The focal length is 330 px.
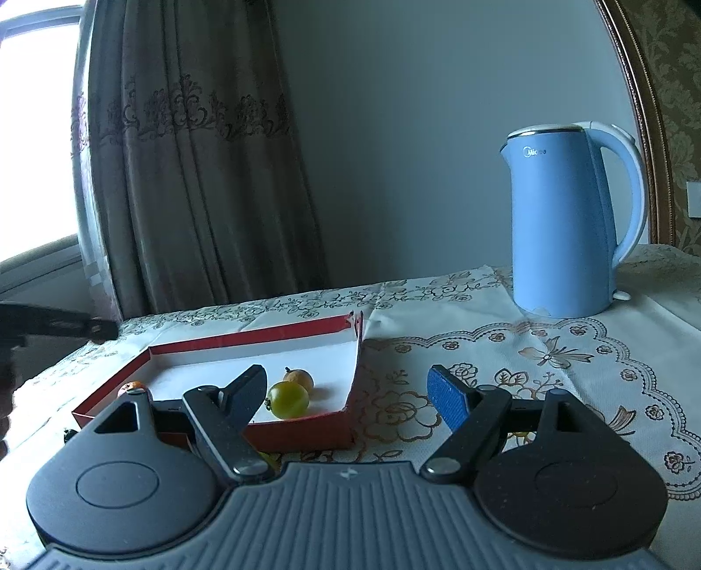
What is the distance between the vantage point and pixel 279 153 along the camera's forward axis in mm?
1240

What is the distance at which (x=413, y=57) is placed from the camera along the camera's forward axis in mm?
878

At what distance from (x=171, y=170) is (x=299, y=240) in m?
0.616

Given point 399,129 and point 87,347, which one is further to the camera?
point 399,129

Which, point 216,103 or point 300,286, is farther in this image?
point 300,286

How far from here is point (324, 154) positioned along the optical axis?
3.985 ft

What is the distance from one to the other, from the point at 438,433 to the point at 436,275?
96.1 centimetres

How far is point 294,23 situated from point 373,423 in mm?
1523

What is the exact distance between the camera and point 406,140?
3.329 ft

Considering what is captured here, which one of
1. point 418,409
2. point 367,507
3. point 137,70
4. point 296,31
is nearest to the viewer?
point 367,507

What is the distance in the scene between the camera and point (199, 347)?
0.411m

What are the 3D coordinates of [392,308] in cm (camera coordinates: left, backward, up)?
(-6.3, -47.3, -2.3)

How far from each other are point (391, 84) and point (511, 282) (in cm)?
86.5

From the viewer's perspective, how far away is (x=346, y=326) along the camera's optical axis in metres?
0.390

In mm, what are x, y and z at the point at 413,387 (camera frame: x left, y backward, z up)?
(-58, -281, -84)

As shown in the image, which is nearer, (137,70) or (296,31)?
(137,70)

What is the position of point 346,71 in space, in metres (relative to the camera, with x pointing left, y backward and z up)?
(0.011, -1.031, 0.831)

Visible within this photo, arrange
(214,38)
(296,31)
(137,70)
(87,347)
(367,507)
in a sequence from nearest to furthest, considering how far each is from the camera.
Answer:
(367,507) → (87,347) → (137,70) → (214,38) → (296,31)

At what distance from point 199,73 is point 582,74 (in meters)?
1.205

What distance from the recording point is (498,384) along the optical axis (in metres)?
0.255

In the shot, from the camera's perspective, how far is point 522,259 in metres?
0.372

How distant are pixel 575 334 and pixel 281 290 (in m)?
1.120

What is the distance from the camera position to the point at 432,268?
3.695 feet
